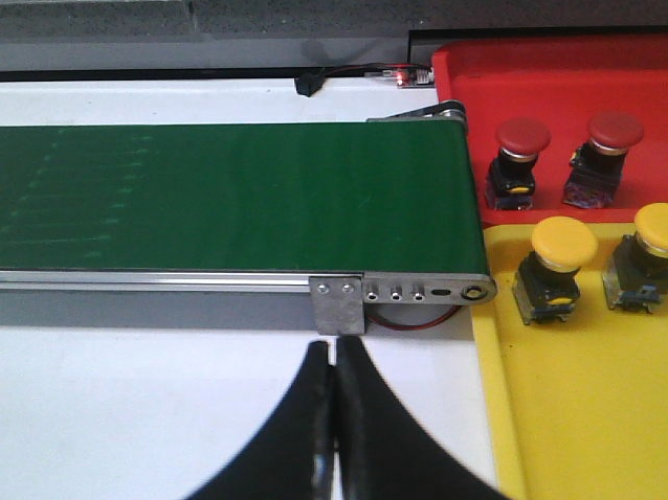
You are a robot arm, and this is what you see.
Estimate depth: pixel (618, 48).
I'd estimate 514 mm.
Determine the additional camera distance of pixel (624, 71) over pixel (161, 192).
Pixel (624, 71) is farther by 154 mm.
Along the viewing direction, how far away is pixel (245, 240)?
It's roughly 340 mm from the lens.
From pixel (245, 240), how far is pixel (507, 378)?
192 mm
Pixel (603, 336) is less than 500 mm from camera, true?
Yep.
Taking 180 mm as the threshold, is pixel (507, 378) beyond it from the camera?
Yep.
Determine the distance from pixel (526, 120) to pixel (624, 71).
The distance is about 233 mm.
